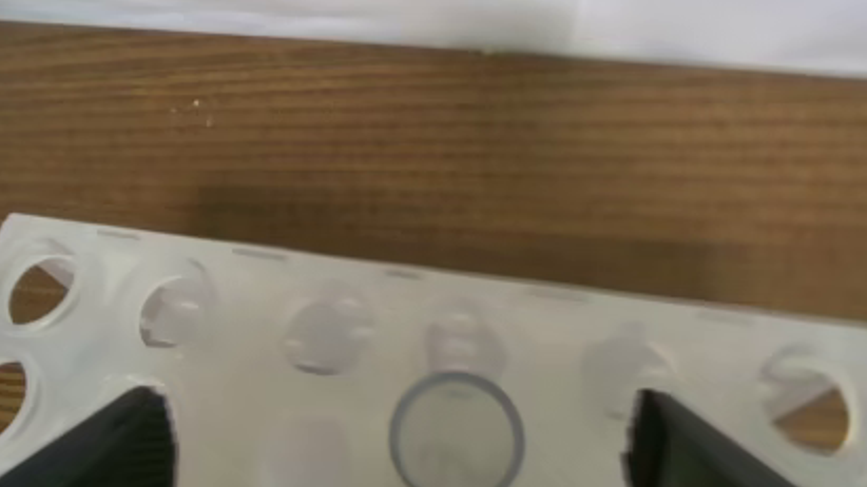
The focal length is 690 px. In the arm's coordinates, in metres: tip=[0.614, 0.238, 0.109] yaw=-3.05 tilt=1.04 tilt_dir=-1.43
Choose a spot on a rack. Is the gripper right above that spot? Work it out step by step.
Rack: at (254, 445)
Going straight down, the gripper lands at: (411, 472)
Gap right in the picture ≈ -0.029 m
Gap up in the picture ≈ 0.004 m
Picture right, in the arm's axes = (cos(yaw), sin(yaw)) = (cos(-3.05), sin(-3.05)) = (-0.996, -0.091)
Picture up, in the arm's axes = (-sin(yaw), cos(yaw)) = (0.091, -0.996)
Move = gap right × picture right + gap up × picture up = -0.029 × (-0.996, -0.091) + 0.004 × (0.091, -0.996) = (0.029, -0.001) m
New position = tip + move = (0.614, 0.238) + (0.029, -0.001) = (0.643, 0.237) m
Distance to move = √(0.029² + (-0.001)²) = 0.029 m
Lined up (within 0.02 m)? 0.029 ≥ 0.02, so no
